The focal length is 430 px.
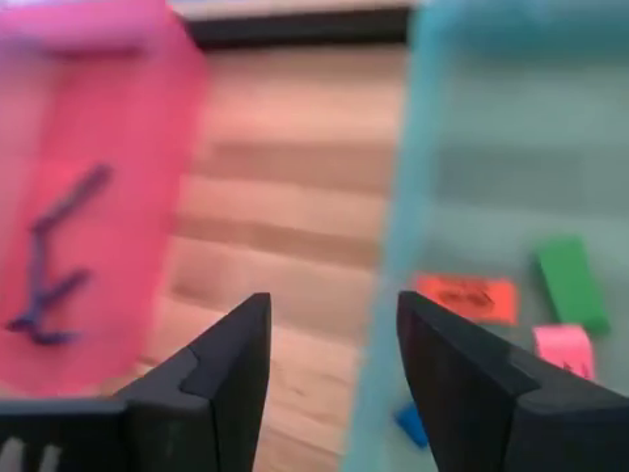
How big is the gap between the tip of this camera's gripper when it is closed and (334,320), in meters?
0.144

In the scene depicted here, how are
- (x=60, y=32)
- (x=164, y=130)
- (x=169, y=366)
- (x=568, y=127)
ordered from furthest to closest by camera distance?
(x=60, y=32) → (x=164, y=130) → (x=568, y=127) → (x=169, y=366)

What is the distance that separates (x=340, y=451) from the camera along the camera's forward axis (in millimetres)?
235

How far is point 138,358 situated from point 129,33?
24.4 cm

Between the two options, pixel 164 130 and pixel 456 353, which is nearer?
pixel 456 353

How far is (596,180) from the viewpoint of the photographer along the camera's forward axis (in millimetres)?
220

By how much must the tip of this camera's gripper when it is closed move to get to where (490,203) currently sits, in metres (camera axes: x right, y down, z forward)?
(0.089, -0.036, 0.125)

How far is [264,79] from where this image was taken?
0.983 ft

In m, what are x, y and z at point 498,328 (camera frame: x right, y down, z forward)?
(0.095, 0.048, 0.222)

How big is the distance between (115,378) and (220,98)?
0.212 m

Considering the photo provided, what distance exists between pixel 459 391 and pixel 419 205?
0.594 ft

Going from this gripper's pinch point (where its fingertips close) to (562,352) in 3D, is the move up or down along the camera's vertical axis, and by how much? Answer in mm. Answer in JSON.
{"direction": "down", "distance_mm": 35}

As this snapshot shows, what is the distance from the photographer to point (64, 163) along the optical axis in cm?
34.7

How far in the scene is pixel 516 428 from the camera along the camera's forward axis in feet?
0.195

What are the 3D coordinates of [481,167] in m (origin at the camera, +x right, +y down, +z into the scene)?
(0.093, -0.038, 0.240)

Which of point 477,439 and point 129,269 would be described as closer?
point 477,439

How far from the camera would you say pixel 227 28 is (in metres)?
0.304

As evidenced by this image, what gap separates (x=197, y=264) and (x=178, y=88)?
0.119 metres

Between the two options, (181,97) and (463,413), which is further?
(181,97)

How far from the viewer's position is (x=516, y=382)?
64 millimetres

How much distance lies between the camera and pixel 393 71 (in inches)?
10.59

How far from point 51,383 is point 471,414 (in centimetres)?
33.5

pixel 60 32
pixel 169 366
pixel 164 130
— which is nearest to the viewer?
pixel 169 366

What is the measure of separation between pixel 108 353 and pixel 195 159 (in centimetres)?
14.3

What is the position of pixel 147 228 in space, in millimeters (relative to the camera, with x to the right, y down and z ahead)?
(-109, -5, 274)

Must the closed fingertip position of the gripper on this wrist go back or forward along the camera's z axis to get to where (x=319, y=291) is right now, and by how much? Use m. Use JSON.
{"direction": "forward", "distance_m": 0.148}

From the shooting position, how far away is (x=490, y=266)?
0.751 feet
